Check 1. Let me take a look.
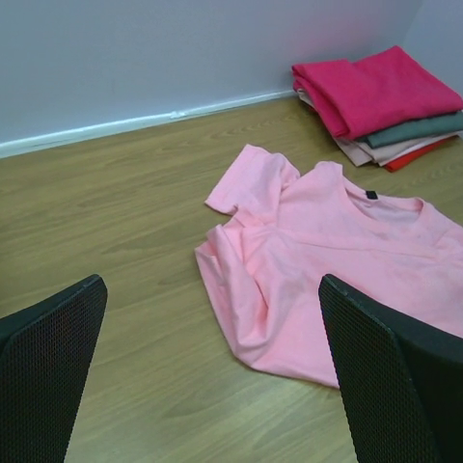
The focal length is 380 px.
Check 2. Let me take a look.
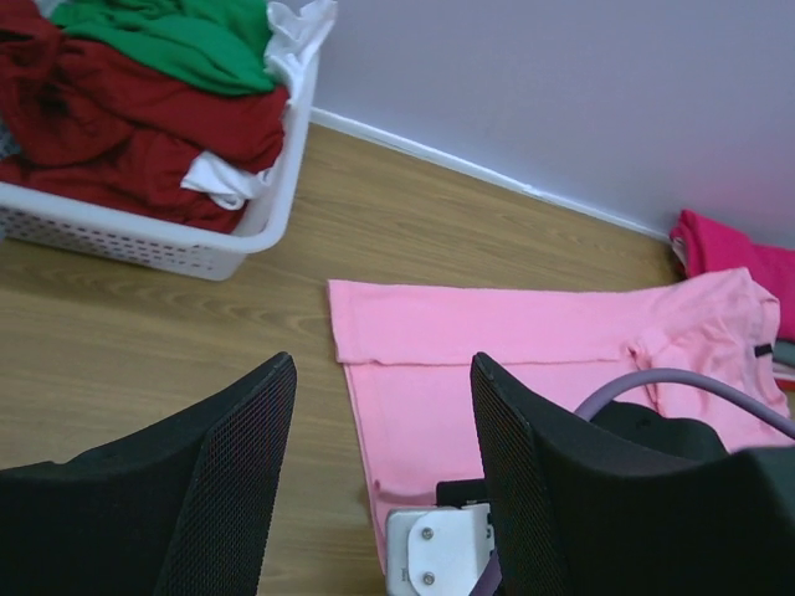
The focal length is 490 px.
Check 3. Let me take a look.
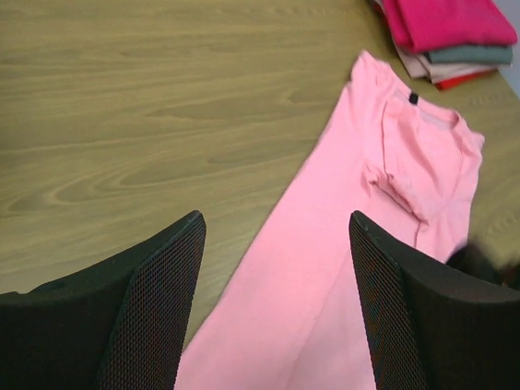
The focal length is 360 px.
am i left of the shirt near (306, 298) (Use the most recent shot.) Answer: yes
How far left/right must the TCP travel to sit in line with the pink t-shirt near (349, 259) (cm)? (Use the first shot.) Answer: right 18.2 centimeters
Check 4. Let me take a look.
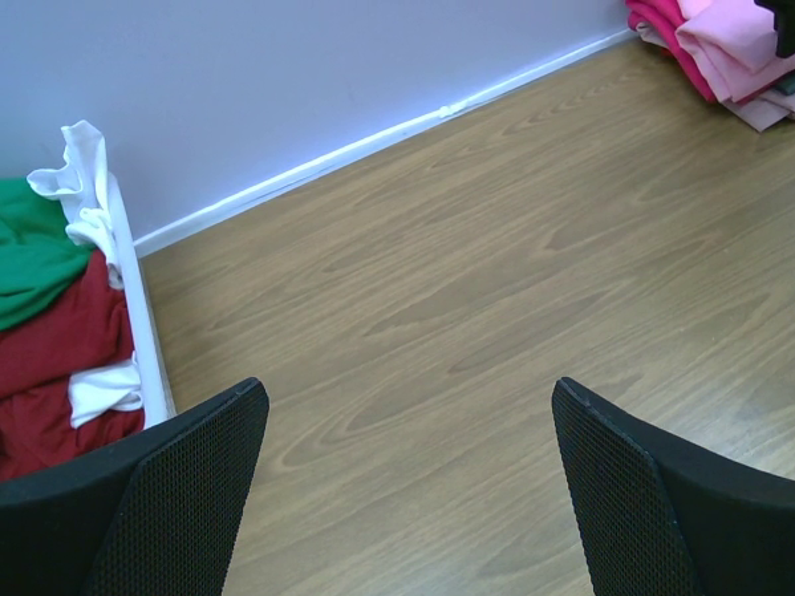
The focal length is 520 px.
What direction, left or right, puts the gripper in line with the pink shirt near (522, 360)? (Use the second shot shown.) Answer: right
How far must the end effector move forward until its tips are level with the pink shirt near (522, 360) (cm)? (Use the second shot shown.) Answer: ~22.1 centimeters
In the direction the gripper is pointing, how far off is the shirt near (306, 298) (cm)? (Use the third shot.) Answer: ~6.2 centimeters
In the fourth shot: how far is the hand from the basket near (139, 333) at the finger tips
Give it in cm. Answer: ~30.2 centimeters
